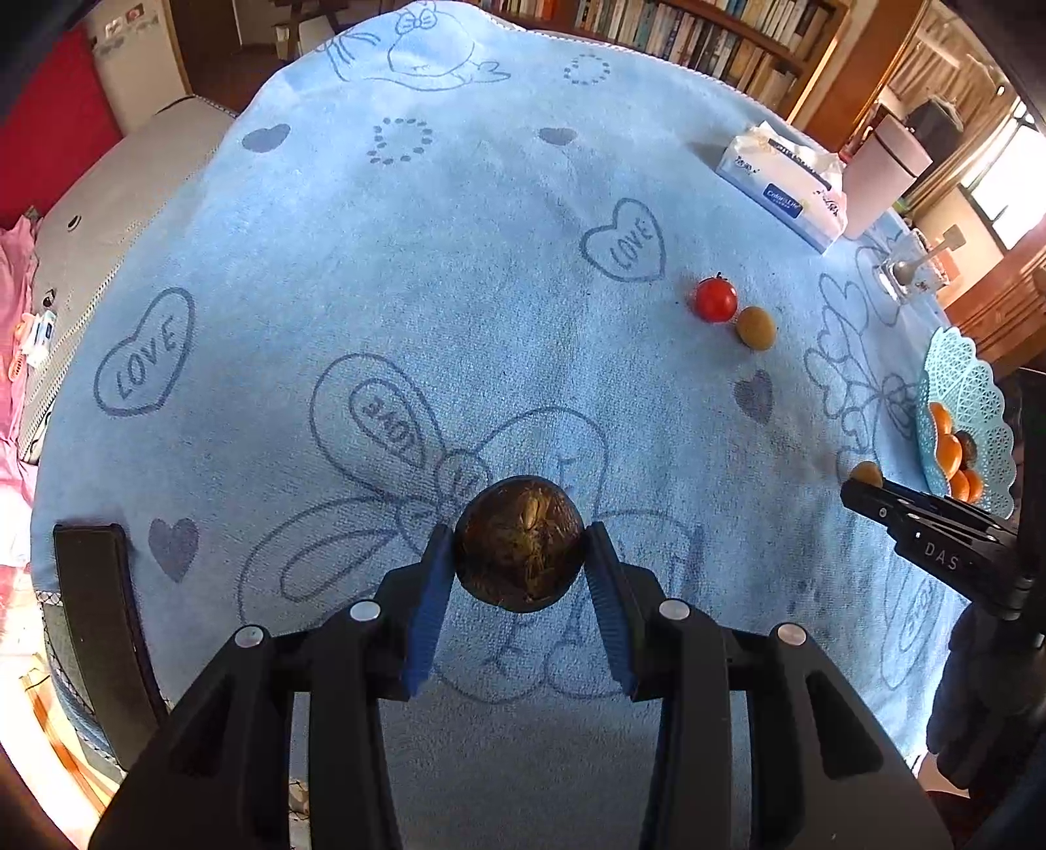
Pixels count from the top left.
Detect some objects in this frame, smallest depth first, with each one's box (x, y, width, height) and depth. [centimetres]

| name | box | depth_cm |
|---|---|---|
| red cherry tomato | [692, 274, 46, 49] | 20.7 |
| tissue pack | [717, 122, 130, 132] | 23.0 |

